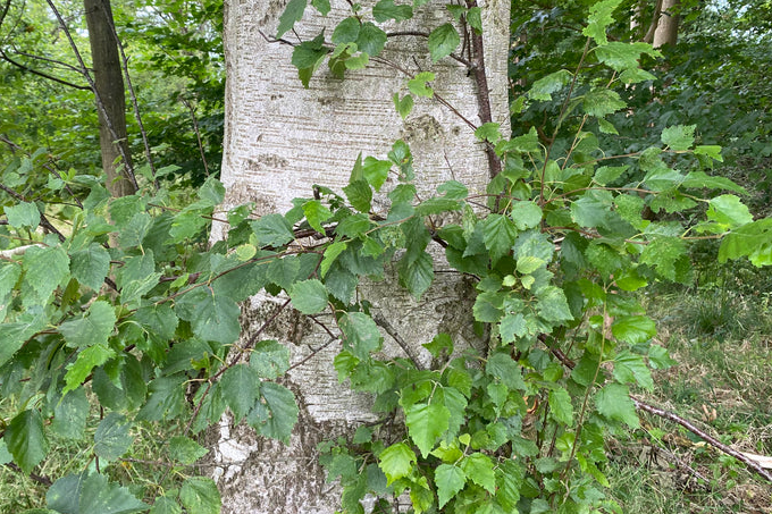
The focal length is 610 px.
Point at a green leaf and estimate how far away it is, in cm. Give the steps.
Pixel: (91, 505)
Edge pixels: (47, 499), (145, 508)
Size in pixels = √((145 − 47)² + (508 − 499)²) = 98 px
True size ≈ 7.0 cm
Distance = focal length × true size ÷ size in pixels = 610 × 7.0 ÷ 98 = 43.6 cm
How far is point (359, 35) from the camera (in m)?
0.59
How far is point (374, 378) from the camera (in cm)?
62.4
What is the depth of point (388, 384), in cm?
62.1
